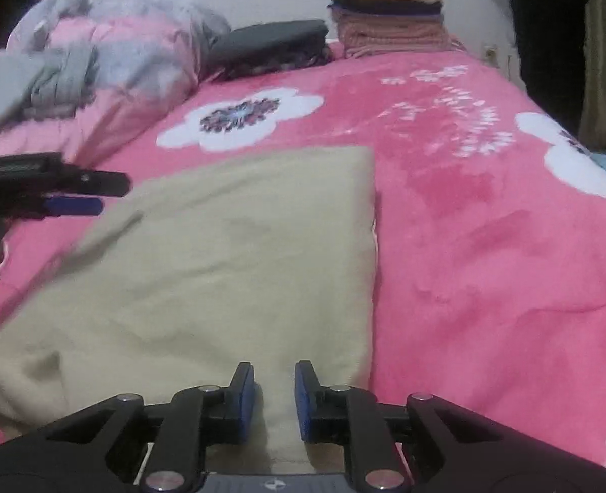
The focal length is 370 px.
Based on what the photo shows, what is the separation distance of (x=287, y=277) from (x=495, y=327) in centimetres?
11.3

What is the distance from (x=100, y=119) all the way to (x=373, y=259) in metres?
0.51

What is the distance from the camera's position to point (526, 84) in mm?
1087

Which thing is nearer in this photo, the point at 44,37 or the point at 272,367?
the point at 272,367

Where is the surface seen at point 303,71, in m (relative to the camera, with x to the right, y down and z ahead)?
(0.006, -0.357, 0.711)

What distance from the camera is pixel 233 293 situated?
0.20 metres

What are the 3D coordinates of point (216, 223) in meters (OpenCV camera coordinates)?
(-0.057, -0.016, 0.245)

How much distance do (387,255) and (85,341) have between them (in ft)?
0.61

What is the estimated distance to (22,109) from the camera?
46.8 cm

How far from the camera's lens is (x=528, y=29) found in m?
0.93

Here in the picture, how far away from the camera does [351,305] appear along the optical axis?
17.5 centimetres

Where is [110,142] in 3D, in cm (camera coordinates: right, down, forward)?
(-29.7, -17.1, 52.2)

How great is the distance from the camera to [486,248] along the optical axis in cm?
22.0

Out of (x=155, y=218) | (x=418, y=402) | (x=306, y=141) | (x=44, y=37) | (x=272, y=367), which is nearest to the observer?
(x=418, y=402)

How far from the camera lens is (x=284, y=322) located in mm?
176

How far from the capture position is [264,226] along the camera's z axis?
0.757 ft

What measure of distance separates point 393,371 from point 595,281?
0.469 feet

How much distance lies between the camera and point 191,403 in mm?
82

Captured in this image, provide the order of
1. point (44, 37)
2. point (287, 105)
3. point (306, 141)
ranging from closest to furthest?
point (306, 141)
point (287, 105)
point (44, 37)

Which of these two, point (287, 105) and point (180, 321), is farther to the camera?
point (287, 105)

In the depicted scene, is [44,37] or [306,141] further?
[44,37]

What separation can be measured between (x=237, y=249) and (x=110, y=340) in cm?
9.1

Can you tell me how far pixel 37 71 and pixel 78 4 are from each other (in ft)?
1.41
